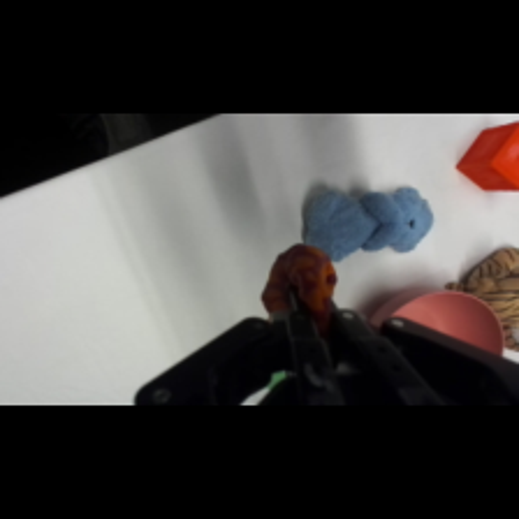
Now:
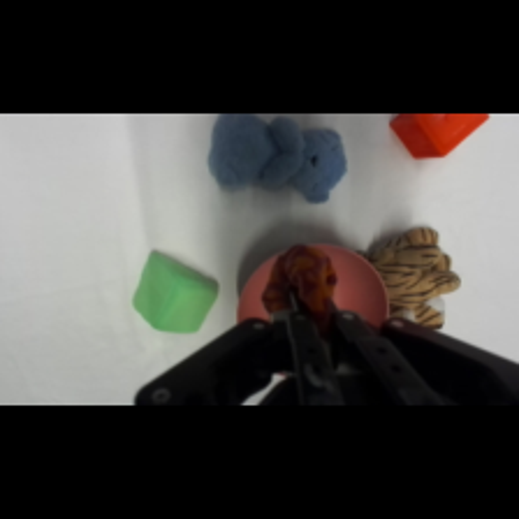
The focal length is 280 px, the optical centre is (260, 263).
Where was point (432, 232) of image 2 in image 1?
[517, 252]
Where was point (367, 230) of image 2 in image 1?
[454, 262]
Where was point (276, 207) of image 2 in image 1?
[369, 262]
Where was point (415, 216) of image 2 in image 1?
[495, 239]
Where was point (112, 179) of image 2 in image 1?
[221, 275]
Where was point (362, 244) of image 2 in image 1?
[452, 276]
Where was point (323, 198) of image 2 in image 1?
[412, 247]
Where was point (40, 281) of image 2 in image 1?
hidden
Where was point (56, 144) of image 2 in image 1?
[170, 258]
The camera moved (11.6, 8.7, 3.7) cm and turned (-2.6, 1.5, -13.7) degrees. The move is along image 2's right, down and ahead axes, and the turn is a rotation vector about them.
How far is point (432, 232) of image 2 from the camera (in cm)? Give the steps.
Same point in image 1: (517, 252)
Lens distortion: small
Without the rotation = (517, 252) rotated by (2.6, -1.5, 13.7) degrees = (500, 299)
Parallax in x = 500 - 432 = 68 px
Pixels from centre = 500 - 260 = 240 px
Depth = (focal length × move right - pixels from centre × move ahead) / parallax = (280 × 11.6 - 240 × 3.7) / 68 = (3248 - 888) / 68 = 2360 / 68 = 34.7 cm
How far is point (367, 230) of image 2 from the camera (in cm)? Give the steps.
Same point in image 1: (454, 262)
Lens distortion: small
Without the rotation = (454, 262) rotated by (2.6, -1.5, 13.7) degrees = (439, 294)
Parallax in x = 439 - 367 = 72 px
Pixels from centre = 439 - 260 = 179 px
Depth = (focal length × move right - pixels from centre × move ahead) / parallax = (280 × 11.6 - 179 × 3.7) / 72 = (3248 - 662.3) / 72 = 2585.7 / 72 = 35.9 cm
